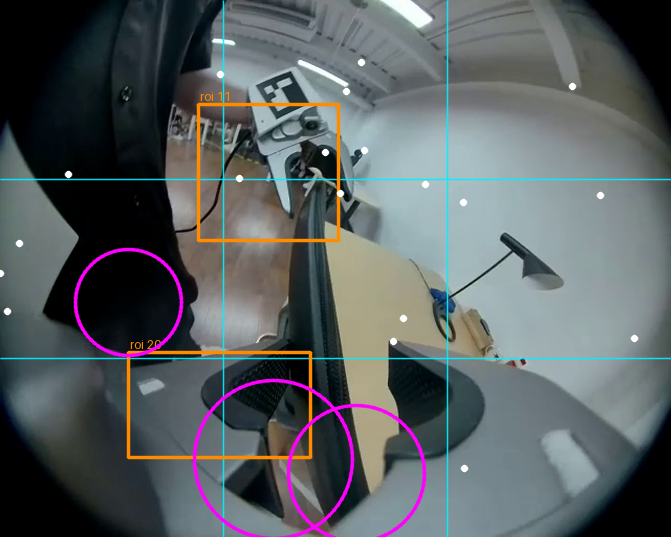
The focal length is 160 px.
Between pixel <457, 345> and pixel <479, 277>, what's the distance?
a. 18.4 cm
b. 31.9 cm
b
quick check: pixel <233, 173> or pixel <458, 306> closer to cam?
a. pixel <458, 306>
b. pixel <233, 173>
a
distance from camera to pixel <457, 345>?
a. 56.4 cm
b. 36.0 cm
a
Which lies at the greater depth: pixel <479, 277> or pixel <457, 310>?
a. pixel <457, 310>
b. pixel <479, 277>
a
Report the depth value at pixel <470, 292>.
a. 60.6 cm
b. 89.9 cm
b
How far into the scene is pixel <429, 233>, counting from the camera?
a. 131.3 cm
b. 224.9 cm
a
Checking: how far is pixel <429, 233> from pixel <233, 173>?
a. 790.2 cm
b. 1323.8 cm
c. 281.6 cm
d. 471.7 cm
c
